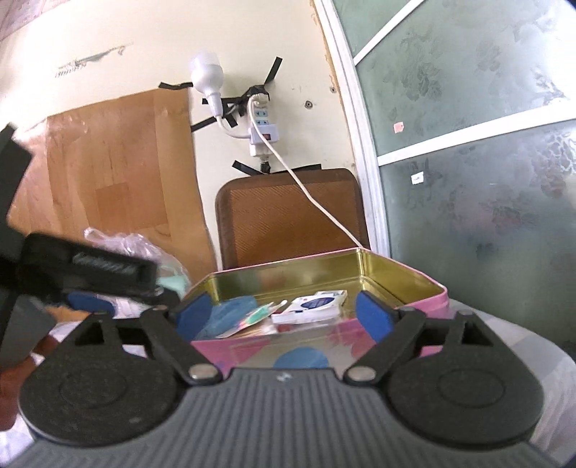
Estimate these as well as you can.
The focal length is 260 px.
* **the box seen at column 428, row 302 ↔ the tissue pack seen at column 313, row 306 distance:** 5.7 inches
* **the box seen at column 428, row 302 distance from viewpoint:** 8.2 inches
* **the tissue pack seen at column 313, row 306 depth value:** 12.4 inches
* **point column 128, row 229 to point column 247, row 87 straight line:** 18.4 inches
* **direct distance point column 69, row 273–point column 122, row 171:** 20.7 inches
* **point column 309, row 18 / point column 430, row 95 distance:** 21.3 inches
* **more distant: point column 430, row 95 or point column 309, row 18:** point column 309, row 18
